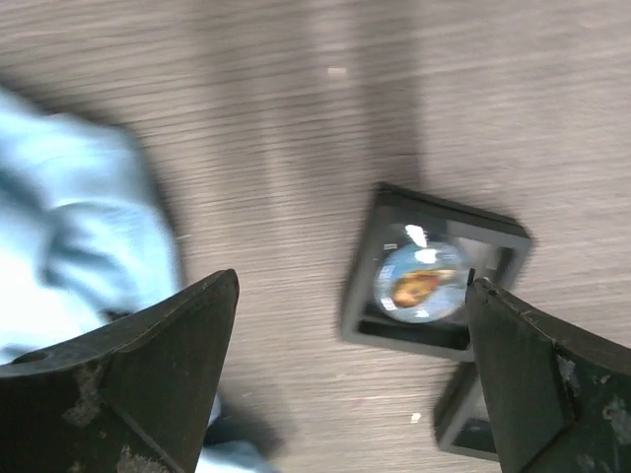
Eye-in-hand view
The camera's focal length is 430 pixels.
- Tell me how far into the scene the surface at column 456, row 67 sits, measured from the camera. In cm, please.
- 16.2 cm.
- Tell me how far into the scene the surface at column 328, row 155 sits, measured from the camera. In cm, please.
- 18.3 cm.
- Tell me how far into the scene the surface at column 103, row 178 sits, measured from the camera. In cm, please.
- 18.2 cm.
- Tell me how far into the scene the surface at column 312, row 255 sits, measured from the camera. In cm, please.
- 20.5 cm.
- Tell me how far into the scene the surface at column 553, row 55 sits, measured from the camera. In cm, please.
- 15.6 cm.
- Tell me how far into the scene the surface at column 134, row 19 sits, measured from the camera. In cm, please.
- 16.8 cm.
